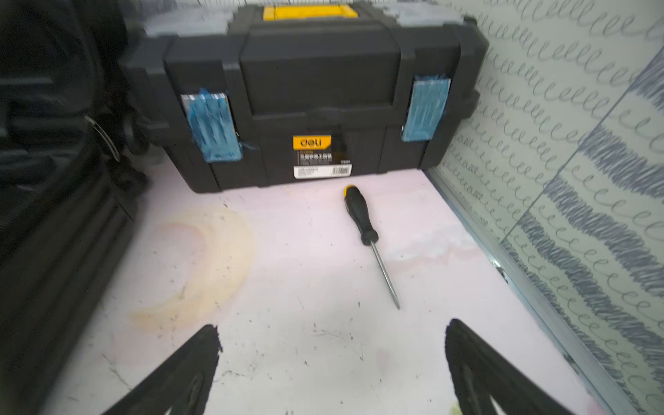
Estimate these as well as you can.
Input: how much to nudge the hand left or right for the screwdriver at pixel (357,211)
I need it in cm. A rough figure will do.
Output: 3 centimeters right.
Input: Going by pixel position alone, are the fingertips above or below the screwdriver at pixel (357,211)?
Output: Below.
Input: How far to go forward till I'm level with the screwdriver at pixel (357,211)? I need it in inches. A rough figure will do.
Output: 8 inches.
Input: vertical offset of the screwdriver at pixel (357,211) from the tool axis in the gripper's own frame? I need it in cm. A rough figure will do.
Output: 6 centimeters down.
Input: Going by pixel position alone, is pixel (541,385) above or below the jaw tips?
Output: Below.
